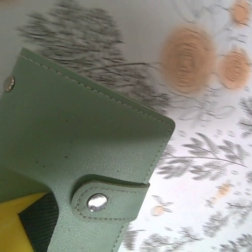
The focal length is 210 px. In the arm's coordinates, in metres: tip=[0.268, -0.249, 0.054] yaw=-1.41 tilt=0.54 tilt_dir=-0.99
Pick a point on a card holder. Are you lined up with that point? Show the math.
Card holder: at (76, 152)
Where the gripper would land: (147, 192)
Error right in the image ≈ -0.030 m
Error up in the image ≈ 0.026 m
Image right, in the arm's axes = (cos(yaw), sin(yaw)) = (cos(-1.41), sin(-1.41)) = (0.160, -0.987)
Image up, in the arm's axes = (-sin(yaw), cos(yaw)) = (0.987, 0.160)
Move = error right · image right + error up · image up = -0.030 · (0.160, -0.987) + 0.026 · (0.987, 0.160) = (0.021, 0.034) m
Target = tip + move = (0.268, -0.249) + (0.021, 0.034) = (0.289, -0.215) m
Length of the move = √(0.021² + 0.034²) = 0.040 m
Lined up (within 0.02 m)? 0.040 ≥ 0.02, so no
